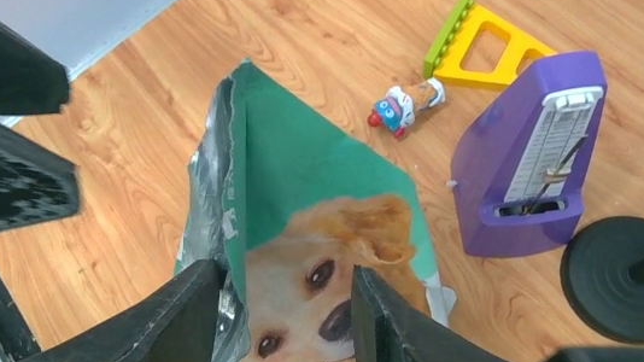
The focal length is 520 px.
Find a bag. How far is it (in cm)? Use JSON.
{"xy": [306, 210], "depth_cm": 18.2}
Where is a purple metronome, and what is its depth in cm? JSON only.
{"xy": [520, 164], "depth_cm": 36.4}
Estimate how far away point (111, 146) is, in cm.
57.4
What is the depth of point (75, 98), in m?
0.605
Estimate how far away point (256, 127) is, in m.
0.161
